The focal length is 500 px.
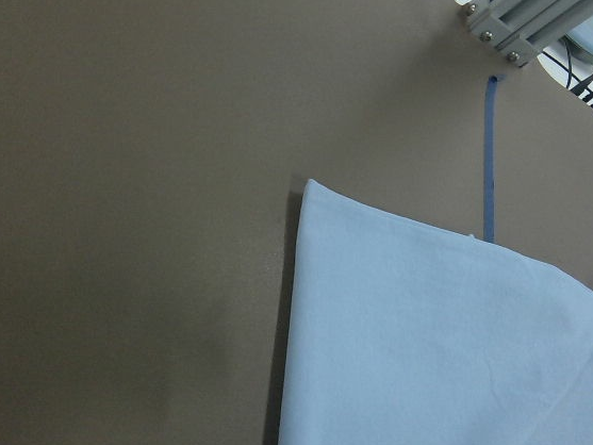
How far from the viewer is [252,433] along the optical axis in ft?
0.696

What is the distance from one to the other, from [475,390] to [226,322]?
0.157 m

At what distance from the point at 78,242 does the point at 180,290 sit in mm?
46

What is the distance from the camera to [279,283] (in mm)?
244

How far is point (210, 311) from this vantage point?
0.221m

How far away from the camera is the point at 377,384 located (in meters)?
0.251

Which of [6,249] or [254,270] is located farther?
[254,270]

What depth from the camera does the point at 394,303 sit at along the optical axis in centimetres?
27.5

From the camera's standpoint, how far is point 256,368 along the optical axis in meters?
0.223

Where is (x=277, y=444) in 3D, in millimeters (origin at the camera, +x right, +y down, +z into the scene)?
(-8, 98, 216)

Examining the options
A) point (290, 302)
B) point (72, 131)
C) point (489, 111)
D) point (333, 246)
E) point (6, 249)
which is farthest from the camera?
point (489, 111)

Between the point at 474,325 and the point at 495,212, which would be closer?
the point at 474,325

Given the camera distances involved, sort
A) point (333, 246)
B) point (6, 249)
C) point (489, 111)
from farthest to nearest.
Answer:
point (489, 111) → point (333, 246) → point (6, 249)

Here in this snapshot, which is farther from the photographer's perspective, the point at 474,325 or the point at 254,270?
the point at 474,325

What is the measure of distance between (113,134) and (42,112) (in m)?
0.030

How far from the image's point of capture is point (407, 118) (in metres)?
0.336

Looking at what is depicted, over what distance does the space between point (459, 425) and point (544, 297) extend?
0.126 metres

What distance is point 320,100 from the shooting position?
30.0 centimetres

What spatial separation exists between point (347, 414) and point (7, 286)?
15.8 centimetres

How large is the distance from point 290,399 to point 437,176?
0.599ft

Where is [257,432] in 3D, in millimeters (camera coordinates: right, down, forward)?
(-17, 91, 213)

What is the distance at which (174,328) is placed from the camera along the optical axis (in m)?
0.211

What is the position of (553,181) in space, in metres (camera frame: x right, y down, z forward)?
(0.210, -0.034, 0.404)
